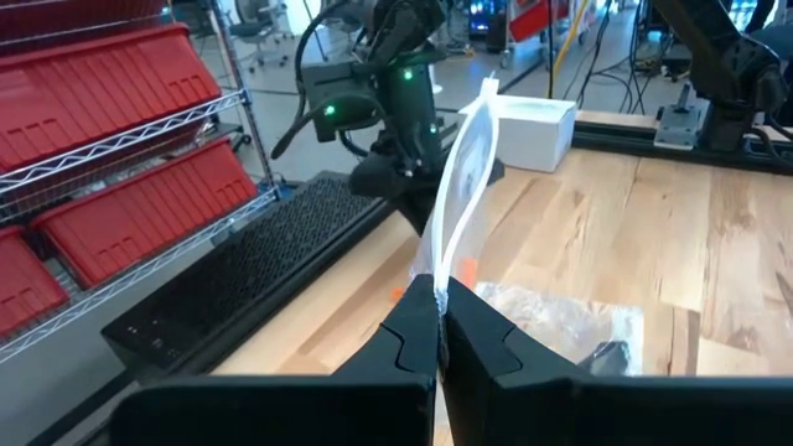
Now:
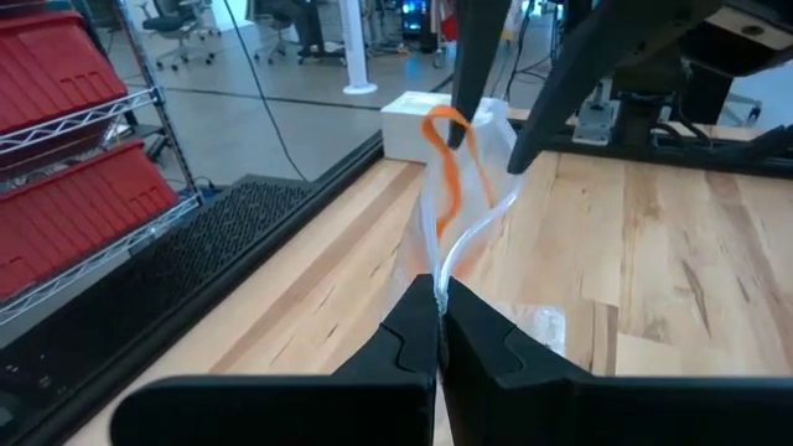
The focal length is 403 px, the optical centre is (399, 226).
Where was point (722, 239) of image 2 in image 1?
out of view
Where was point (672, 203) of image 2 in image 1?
[766, 212]
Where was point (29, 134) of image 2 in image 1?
[143, 131]
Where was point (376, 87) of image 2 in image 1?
[441, 88]
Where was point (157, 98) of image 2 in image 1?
[245, 99]
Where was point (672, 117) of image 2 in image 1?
[765, 121]
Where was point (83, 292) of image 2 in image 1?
[184, 271]
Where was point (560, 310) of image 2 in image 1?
[638, 312]
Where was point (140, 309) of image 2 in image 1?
[232, 288]
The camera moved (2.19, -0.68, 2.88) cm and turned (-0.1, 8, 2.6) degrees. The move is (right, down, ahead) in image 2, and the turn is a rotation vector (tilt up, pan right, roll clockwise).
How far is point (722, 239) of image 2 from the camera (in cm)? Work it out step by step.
Match in image 1: out of view, so can't triangulate
Depth by eye ≈ 43.7 cm
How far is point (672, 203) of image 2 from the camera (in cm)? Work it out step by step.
Match in image 1: (766, 212)
Lens distortion: small
Without the rotation = (766, 212) rotated by (0.1, -8, -2.6) degrees = (673, 199)
Shift in y = 199 - 203 = -4 px, too small to triangulate
Depth by eye ≈ 49.9 cm
